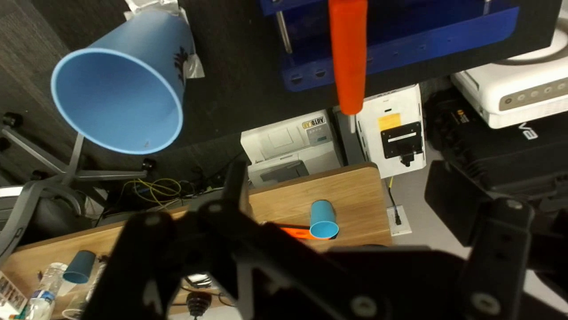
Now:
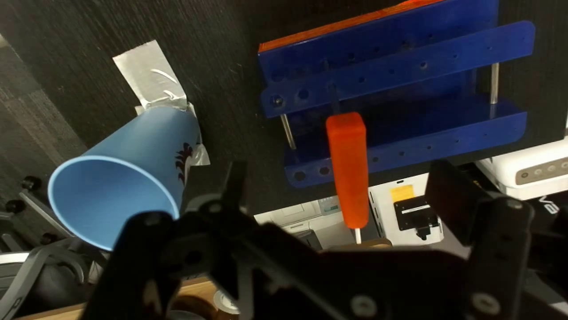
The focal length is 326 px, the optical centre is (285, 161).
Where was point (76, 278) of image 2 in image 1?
[73, 210]
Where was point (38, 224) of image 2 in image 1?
[26, 162]
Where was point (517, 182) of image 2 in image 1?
[500, 108]
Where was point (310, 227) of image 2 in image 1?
[299, 158]
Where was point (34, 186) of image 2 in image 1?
[16, 122]
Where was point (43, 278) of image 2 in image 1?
[40, 210]
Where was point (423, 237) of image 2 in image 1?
[407, 164]
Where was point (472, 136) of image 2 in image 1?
[465, 33]
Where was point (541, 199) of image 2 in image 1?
[521, 125]
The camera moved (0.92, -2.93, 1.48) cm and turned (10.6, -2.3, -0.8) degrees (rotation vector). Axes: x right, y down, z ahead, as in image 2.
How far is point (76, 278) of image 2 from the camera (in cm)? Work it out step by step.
Same point in image 1: (73, 210)
Lens distortion: small
With the camera's turn undone = (73, 210) rotated by (-10.6, 2.3, 0.8) degrees = (81, 269)
Parallax in y = 269 - 278 = -9 px, too small to triangulate
Depth ≈ 123.0 cm
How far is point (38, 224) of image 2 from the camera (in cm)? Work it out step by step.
Same point in image 1: (26, 162)
Lens distortion: small
With the camera's turn undone = (26, 162) rotated by (-10.6, 2.3, 0.8) degrees = (42, 219)
Parallax in y = 219 - 224 = -5 px, too small to triangulate
Depth ≈ 160.4 cm
